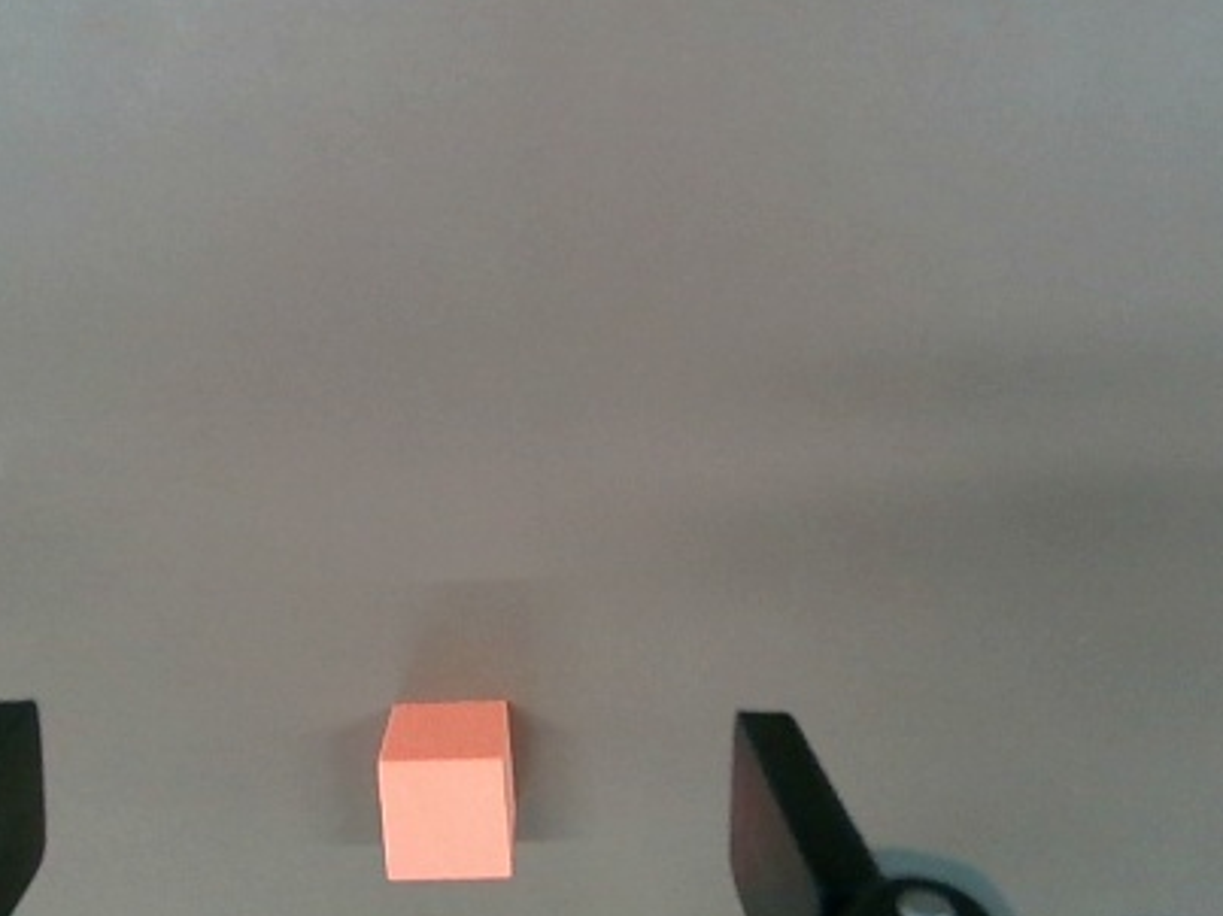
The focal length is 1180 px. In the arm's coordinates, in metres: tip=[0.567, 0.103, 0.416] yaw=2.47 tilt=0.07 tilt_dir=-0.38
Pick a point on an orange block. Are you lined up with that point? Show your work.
Orange block: pixel (444, 753)
Spot straight below the gripper: (498, 311)
Offset right in the picture ≈ -0.027 m
Offset up in the picture ≈ -0.212 m
Picture right, in the arm's axes = (cos(yaw), sin(yaw)) = (cos(2.47), sin(2.47)) = (-0.783, 0.622)
Picture up, in the arm's axes = (-sin(yaw), cos(yaw)) = (-0.622, -0.783)
Move = offset right × picture right + offset up × picture up = -0.027 × (-0.783, 0.622) + (-0.212) × (-0.622, -0.783) = (0.153, 0.149) m
New position = tip + move = (0.567, 0.103) + (0.153, 0.149) = (0.720, 0.252) m
Length of the move = √(0.153² + 0.149²) = 0.214 m
Lined up (within 0.02 m)? 0.214 ≥ 0.02, so no
